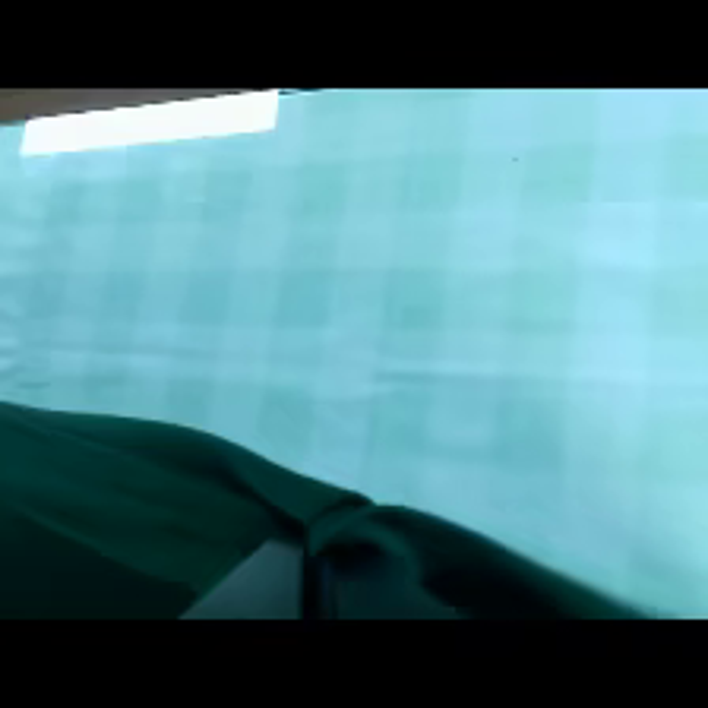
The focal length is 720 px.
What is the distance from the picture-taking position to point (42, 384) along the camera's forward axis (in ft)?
1.903

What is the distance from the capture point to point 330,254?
49.7 cm

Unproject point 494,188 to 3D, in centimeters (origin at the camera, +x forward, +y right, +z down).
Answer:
(45.8, 11.8, -13.0)

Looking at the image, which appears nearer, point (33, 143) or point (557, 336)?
point (557, 336)

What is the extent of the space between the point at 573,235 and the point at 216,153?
0.271 metres

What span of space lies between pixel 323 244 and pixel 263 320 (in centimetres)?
6.7

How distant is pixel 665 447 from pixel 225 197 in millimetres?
343

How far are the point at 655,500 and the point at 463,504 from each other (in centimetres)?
10.3

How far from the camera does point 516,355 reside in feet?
1.413

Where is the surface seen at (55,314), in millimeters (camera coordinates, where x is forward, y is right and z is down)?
(587, -204, -64)

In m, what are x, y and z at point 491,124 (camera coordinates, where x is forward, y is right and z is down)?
(0.465, 0.118, -0.172)

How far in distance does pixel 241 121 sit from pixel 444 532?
336 mm

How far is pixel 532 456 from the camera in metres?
0.416

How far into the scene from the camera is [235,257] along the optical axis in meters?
0.527

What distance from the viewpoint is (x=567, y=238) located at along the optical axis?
1.423ft

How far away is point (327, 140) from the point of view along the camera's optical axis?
1.688 ft

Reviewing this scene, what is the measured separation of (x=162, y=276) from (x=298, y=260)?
4.43 inches

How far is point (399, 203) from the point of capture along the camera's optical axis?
484mm

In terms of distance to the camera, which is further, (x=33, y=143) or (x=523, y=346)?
(x=33, y=143)

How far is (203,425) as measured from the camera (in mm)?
511
